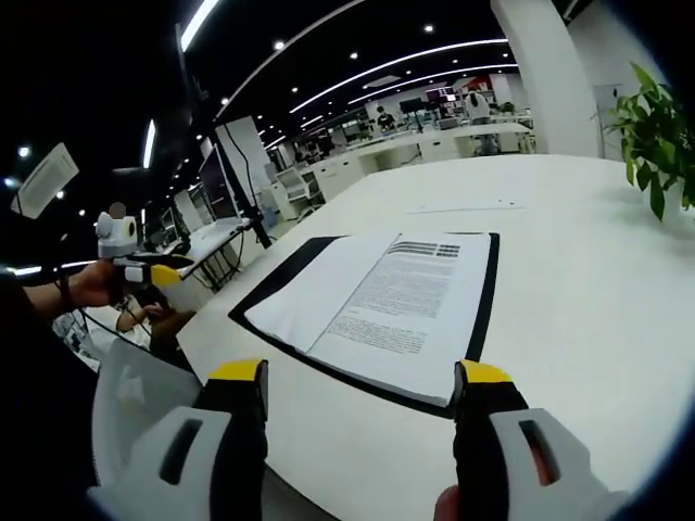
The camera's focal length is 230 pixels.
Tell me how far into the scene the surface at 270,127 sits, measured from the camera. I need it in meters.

About 4.793 meters

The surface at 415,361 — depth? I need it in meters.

About 0.213 meters

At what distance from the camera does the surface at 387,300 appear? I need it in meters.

About 0.311 meters

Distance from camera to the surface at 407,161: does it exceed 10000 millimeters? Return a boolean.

False

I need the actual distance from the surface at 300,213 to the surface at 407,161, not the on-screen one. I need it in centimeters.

About 243.6 centimeters

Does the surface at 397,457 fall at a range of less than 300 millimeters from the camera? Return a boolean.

True

